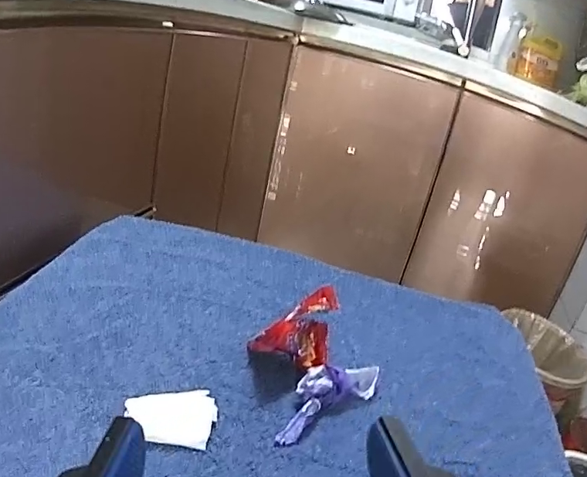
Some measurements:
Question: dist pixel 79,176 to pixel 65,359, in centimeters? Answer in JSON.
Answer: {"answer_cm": 30.0}

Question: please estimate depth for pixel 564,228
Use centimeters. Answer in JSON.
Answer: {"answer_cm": 114.4}

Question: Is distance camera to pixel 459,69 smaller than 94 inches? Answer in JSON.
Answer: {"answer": true}

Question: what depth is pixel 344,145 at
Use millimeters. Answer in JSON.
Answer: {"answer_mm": 1267}

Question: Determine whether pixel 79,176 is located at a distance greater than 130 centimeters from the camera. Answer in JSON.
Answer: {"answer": false}

